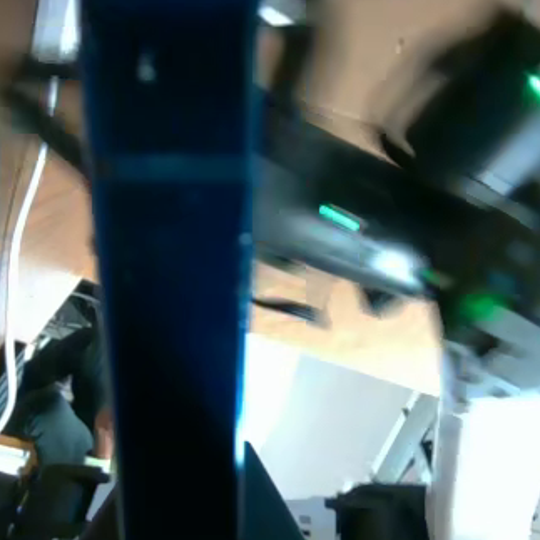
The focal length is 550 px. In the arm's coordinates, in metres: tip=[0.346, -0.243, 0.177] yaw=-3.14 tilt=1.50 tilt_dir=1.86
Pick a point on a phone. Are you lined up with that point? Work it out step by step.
Phone: at (164, 259)
Where the gripper would land if it went straight down: left of the picture
Offset right in the picture ≈ 0.039 m
Offset up in the picture ≈ 0.039 m
Picture right, in the arm's axes = (cos(yaw), sin(yaw)) = (cos(-3.14), sin(-3.14)) = (-1.000, -0.002)
Picture up, in the arm's axes = (-sin(yaw), cos(yaw)) = (0.002, -1.000)
Move = offset right * picture right + offset up * picture up = 0.039 * (-1.000, -0.002) + 0.039 * (0.002, -1.000) = (-0.039, -0.039) m
Target = tip + move = (0.346, -0.243) + (-0.039, -0.039) = (0.307, -0.282) m
Distance to move = sqrt((-0.039)^2 + (-0.039)^2) = 0.055 m
Lined up (within 0.02 m)? 0.055 >= 0.02, so no
